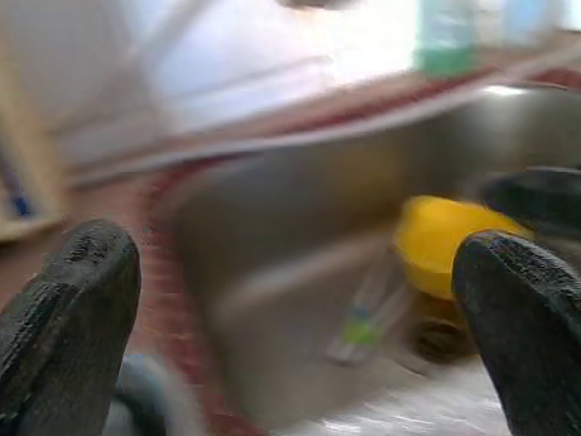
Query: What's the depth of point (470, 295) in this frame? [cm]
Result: 10.0 cm
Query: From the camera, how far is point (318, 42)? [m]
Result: 0.547 m
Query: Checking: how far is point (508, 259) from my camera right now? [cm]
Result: 9.0 cm
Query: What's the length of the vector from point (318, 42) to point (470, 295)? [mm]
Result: 490 mm
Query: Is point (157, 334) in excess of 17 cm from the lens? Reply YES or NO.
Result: YES
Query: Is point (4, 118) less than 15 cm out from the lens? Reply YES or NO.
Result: NO
